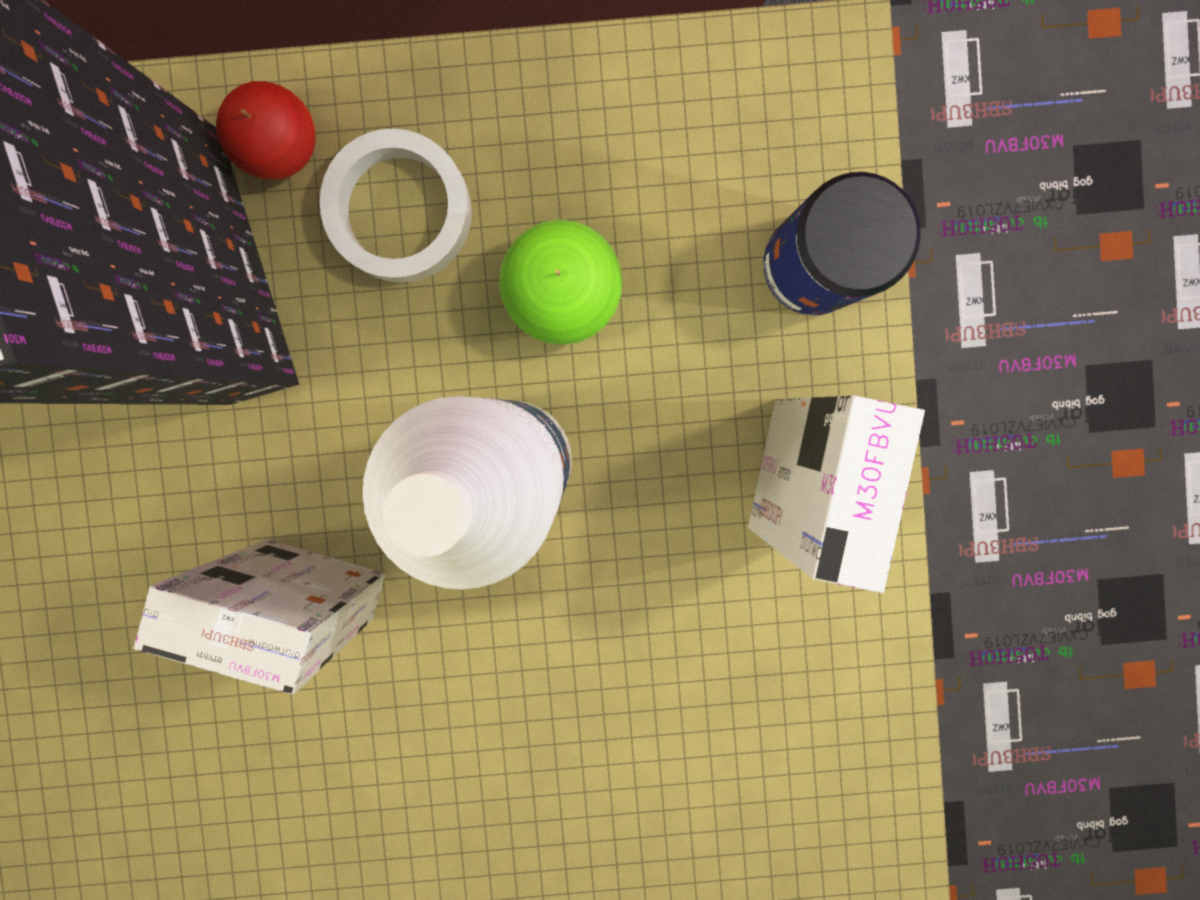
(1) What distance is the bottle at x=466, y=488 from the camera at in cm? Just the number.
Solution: 32
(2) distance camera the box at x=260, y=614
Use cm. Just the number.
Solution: 46
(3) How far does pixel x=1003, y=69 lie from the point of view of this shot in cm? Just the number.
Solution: 131
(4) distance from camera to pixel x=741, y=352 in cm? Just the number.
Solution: 61
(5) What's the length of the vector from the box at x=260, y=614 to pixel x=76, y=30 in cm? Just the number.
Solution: 32
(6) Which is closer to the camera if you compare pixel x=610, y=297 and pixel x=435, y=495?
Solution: pixel x=435, y=495
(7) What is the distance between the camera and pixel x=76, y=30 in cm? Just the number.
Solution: 43
